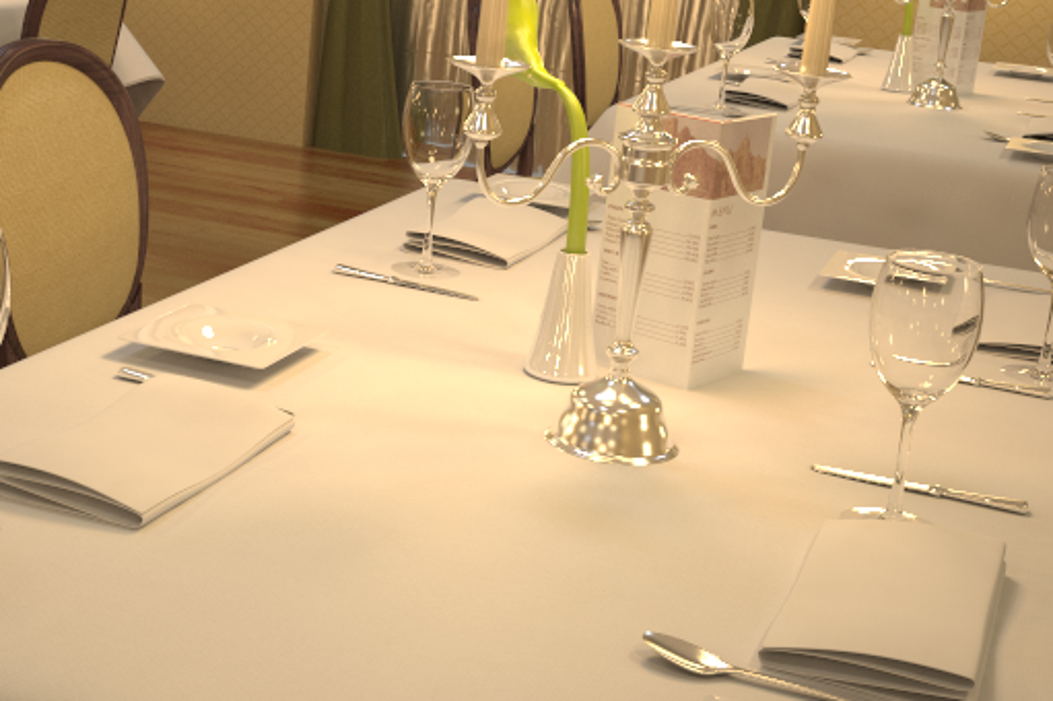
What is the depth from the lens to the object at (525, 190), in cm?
266.3
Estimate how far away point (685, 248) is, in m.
1.806
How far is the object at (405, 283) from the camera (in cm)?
215.3
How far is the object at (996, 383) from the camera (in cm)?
194.8
